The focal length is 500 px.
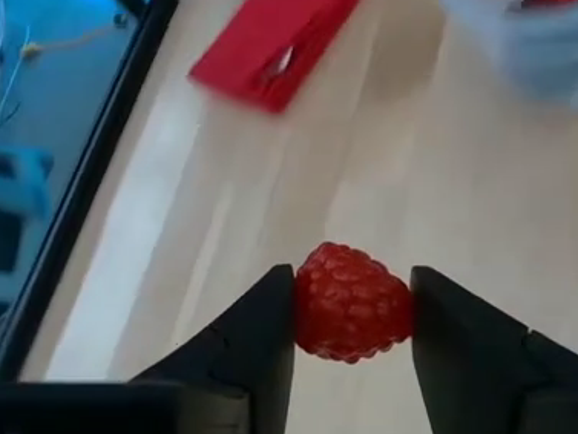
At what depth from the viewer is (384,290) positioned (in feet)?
0.32

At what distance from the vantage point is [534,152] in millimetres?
248

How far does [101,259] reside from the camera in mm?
399

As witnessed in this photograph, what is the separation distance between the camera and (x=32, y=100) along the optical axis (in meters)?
2.56

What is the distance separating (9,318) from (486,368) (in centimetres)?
43.9

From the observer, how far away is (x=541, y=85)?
9.33 inches

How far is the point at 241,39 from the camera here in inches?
15.16

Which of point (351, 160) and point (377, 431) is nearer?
point (377, 431)

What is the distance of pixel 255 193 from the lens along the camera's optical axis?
1.117 feet

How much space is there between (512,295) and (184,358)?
0.20 m

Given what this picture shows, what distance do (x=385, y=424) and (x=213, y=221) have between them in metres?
0.18

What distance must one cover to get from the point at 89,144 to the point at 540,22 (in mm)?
390

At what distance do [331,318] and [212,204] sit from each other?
272mm

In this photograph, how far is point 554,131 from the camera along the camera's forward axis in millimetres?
247

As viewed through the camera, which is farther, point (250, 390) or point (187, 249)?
point (187, 249)

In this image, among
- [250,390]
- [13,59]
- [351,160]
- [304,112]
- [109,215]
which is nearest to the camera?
[250,390]

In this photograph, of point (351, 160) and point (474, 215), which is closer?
point (474, 215)

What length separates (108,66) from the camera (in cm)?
231.8

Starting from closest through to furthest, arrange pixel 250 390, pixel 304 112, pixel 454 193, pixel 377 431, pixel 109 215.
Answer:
1. pixel 250 390
2. pixel 377 431
3. pixel 454 193
4. pixel 304 112
5. pixel 109 215

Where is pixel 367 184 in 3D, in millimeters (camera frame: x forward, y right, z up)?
(295, 47, 19)

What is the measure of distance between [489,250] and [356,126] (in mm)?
120

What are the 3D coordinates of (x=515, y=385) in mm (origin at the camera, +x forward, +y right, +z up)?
(60, 28, -21)

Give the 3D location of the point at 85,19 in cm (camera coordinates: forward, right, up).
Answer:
(263.7, -108.0, 105.0)
